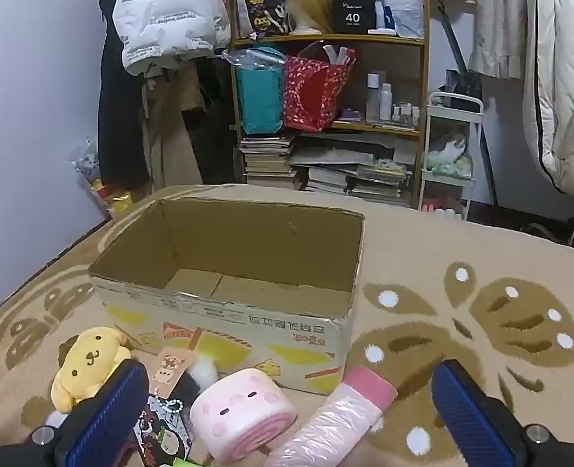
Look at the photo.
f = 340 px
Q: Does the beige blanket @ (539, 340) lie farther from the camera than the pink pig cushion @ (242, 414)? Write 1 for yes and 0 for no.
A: 1
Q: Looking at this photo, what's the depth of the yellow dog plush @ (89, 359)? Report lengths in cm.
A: Depth: 27.7 cm.
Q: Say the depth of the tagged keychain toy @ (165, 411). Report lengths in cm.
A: 24.1 cm from the camera.
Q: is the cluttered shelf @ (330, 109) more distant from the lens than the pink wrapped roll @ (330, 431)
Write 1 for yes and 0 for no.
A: 1
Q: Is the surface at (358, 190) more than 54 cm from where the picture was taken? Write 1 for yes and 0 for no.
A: 1
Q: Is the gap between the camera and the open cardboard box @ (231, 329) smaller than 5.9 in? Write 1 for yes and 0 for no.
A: 0
